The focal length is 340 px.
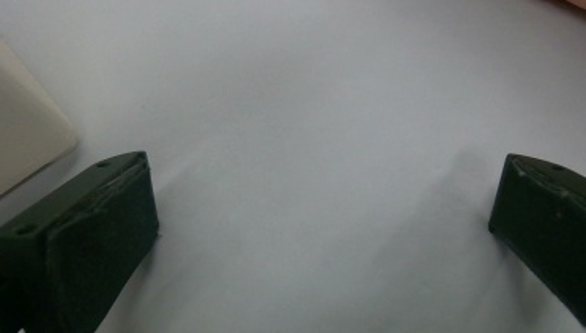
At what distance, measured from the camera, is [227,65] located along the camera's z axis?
108 mm

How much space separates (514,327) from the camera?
7.8 centimetres

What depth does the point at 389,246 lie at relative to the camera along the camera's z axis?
0.296ft

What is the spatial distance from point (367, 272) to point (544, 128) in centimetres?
7.0

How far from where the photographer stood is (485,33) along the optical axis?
0.125 m

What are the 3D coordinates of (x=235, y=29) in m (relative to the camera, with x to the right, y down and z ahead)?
(-0.019, -0.046, 0.117)

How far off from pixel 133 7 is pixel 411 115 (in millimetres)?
101

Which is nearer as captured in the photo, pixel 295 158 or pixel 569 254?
pixel 569 254

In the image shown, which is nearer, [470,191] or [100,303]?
[100,303]

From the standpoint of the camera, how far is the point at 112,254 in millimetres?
68

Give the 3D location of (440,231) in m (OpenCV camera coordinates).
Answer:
(0.042, 0.018, 0.096)

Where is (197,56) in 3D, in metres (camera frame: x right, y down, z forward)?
(-0.030, -0.035, 0.109)

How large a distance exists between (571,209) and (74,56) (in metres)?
0.136

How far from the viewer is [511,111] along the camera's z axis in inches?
4.08

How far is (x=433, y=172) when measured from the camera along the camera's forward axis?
103 mm

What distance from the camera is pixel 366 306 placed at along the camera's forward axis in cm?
8.8

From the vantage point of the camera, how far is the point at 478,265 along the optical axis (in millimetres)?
85

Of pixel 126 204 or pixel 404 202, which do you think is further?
pixel 404 202

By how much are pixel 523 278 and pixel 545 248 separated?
0.018 metres

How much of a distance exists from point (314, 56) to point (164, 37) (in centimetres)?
5.0

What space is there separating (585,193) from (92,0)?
0.492 feet
